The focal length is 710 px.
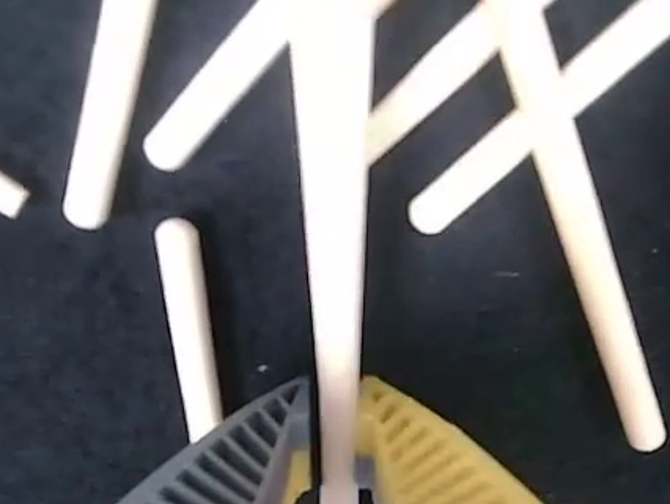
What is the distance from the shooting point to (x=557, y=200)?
0.097 m

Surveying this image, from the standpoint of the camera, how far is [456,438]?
4.13 inches

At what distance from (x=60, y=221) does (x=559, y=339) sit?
0.251ft

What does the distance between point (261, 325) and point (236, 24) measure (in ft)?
0.146

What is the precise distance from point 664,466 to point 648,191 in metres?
0.052

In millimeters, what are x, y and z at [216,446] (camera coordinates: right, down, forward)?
(-17, 29, 105)

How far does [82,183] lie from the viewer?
0.098 m

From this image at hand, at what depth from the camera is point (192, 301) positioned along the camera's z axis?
0.354 feet

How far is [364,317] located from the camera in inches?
4.32

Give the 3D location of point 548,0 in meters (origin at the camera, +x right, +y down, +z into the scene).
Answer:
(0.026, -0.030, 0.087)

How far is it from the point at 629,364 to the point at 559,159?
0.035 m

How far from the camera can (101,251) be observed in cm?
10.7

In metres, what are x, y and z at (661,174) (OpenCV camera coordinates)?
(0.044, -0.011, 0.097)

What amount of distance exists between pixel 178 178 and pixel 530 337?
58 mm

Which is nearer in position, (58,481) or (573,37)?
(573,37)

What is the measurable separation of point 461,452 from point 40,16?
3.19 inches

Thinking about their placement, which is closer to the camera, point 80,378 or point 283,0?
point 283,0

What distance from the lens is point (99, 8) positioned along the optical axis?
91 mm

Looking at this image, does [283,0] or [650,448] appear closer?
[283,0]

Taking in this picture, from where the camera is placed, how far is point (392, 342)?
11.1cm

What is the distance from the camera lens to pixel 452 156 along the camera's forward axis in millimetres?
97
